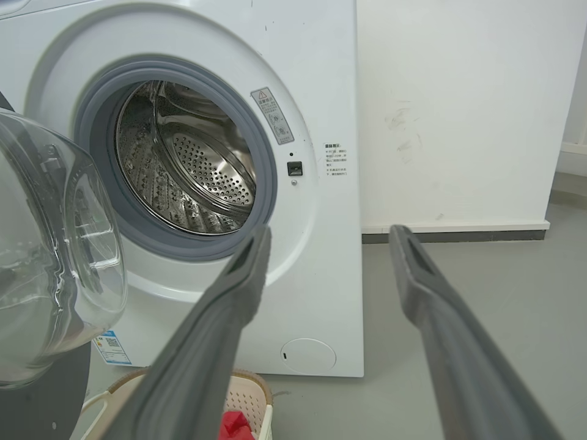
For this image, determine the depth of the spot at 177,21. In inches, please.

Its depth is about 16.0in.

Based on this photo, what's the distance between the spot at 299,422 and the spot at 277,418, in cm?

Approximately 4.5cm.

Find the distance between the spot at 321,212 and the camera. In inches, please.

Roughly 18.6in.

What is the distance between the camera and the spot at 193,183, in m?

Looks like 0.916m.

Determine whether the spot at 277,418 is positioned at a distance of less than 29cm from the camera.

no

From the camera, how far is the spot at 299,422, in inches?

The camera is 23.5in from the spot at 299,422.

